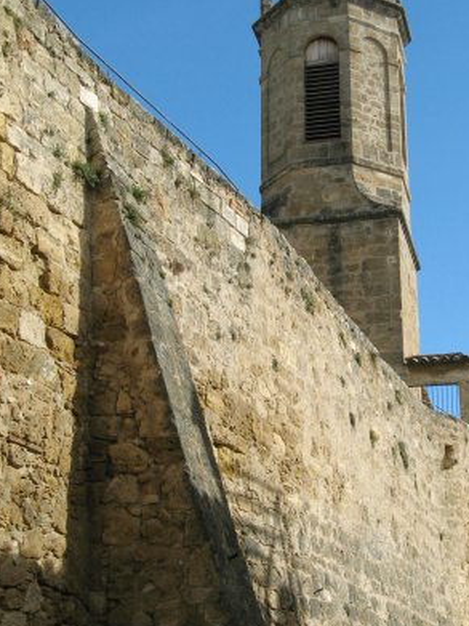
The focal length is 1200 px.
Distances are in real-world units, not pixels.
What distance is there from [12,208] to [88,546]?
202 centimetres

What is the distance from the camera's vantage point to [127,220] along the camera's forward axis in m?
7.88

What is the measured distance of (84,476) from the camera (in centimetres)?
717

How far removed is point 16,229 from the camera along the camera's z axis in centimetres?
693

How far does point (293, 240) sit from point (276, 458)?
15668 mm

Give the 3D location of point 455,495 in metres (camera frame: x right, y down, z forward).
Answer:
(3.41, 2.81, 18.28)

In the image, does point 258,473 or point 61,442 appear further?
point 258,473

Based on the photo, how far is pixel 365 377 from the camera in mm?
13562

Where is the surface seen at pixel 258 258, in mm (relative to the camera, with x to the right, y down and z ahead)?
(209, -473, 10415)

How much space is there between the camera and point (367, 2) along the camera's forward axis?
90.5 ft

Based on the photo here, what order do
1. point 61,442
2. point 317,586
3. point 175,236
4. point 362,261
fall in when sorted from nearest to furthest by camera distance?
point 61,442
point 175,236
point 317,586
point 362,261

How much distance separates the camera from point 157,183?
28.7 feet

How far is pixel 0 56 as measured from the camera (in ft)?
23.2

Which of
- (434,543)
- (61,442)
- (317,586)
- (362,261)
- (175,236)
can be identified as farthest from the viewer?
(362,261)

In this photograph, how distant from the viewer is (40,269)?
711cm

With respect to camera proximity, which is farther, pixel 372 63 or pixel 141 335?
pixel 372 63

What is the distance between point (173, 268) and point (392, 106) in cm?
1916

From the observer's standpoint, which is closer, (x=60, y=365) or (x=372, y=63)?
(x=60, y=365)

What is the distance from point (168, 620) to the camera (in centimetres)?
682

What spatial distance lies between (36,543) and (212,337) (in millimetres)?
2968

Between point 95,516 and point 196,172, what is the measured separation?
331 cm

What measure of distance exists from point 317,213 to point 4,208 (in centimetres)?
1887

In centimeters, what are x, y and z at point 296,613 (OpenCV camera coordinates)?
(52, 250, 984)
